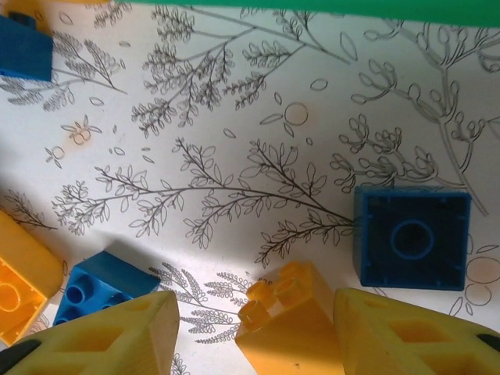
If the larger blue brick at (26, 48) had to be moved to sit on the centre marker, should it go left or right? Right
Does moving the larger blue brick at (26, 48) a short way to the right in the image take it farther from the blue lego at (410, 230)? No
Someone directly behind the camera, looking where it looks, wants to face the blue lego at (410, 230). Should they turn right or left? Right
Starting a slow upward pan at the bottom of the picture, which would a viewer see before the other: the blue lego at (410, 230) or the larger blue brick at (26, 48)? The blue lego
